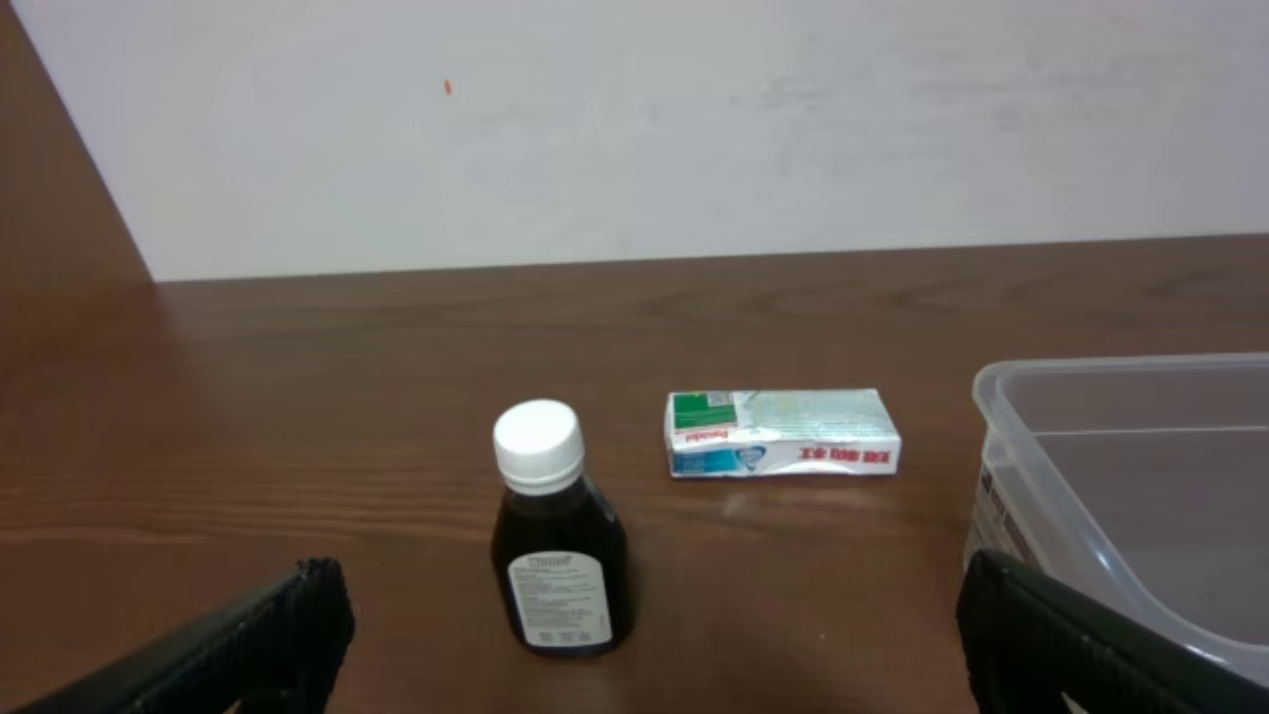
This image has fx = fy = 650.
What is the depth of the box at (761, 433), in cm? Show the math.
Real span: about 11.9 cm
Endpoints: (665, 435), (895, 432)
Apparent span = sqrt((895 - 665)^2 + (435 - 432)^2) = 230 px
Depth = focal length * real span / apparent span = 650 * 11.9 / 230 = 33.6 cm
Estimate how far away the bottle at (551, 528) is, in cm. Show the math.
Real span: about 4.7 cm
Endpoints: (494, 532), (619, 524)
Apparent span = sqrt((619 - 494)^2 + (532 - 524)^2) = 125 px
Depth = focal length * real span / apparent span = 650 * 4.7 / 125 = 24.4 cm
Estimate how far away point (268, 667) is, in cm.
7.7
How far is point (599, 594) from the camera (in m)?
0.248
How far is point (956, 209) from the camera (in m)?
0.564
